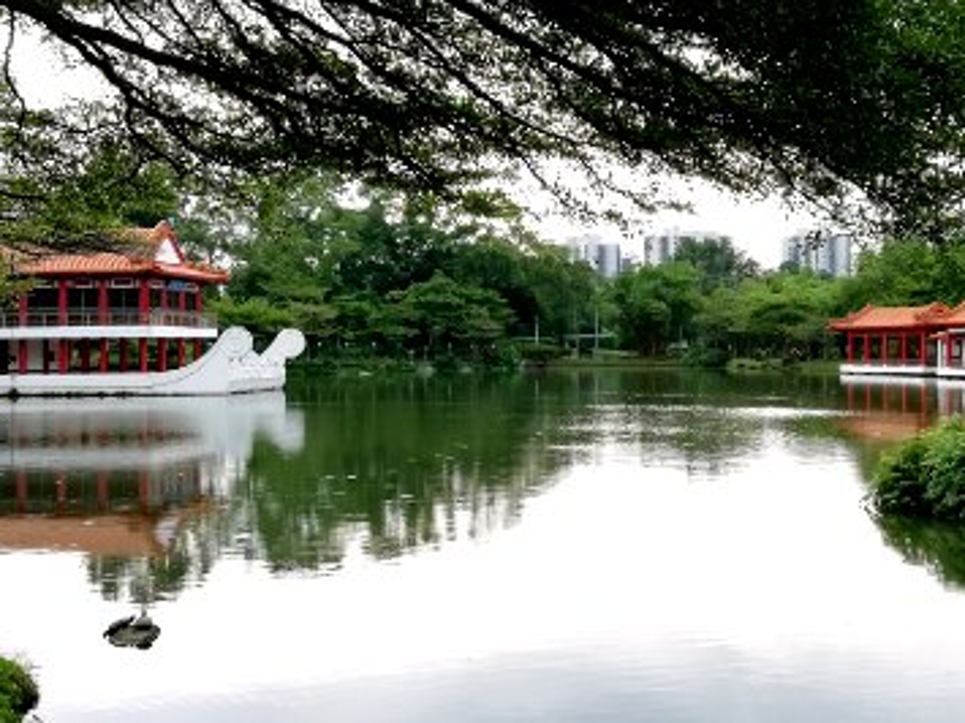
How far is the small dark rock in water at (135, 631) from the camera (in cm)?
715.6
